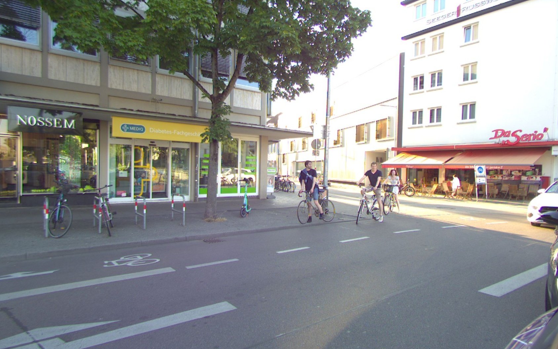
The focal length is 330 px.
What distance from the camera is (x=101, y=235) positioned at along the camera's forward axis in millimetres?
7003

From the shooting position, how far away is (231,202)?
13842mm

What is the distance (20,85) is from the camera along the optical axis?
10129 mm

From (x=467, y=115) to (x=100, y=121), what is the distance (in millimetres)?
25288

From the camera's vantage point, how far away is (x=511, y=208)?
15.1 m

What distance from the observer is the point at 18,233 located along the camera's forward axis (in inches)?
269

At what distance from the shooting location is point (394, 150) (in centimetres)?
3050

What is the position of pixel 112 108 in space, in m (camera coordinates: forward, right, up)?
(10.09, -5.29, 2.02)

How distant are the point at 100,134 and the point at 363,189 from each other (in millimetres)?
9409

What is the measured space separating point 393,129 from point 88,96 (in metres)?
26.1

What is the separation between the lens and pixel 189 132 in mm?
12052

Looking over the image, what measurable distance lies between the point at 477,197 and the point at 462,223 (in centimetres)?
1311

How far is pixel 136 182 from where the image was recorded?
42.5 feet

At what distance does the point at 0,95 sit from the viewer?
8.33m

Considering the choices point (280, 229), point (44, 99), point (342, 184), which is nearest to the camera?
point (280, 229)

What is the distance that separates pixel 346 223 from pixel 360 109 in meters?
28.2

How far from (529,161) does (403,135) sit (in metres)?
10.5

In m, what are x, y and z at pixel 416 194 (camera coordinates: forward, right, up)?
(24.02, 9.77, -1.36)

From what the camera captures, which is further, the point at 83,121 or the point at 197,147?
the point at 197,147

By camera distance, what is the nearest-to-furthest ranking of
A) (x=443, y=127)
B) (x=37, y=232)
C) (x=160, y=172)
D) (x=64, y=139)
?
1. (x=37, y=232)
2. (x=64, y=139)
3. (x=160, y=172)
4. (x=443, y=127)

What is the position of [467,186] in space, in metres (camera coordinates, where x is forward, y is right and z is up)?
(23.70, 13.11, -0.82)

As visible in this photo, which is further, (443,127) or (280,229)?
(443,127)

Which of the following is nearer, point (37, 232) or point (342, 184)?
point (37, 232)
